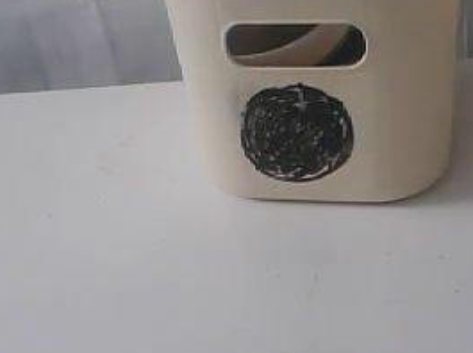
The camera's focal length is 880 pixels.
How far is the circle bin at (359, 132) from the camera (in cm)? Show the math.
Real size ≈ 15.6 cm
Edges: (175, 40), (456, 40)
Size in pixels = 456 - 175 = 281 px
Distance = focal length * real size / size in pixels = 880 * 15.6 / 281 = 48.9 cm
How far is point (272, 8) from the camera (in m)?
0.46
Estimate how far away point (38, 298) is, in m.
0.47
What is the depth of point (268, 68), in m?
0.48
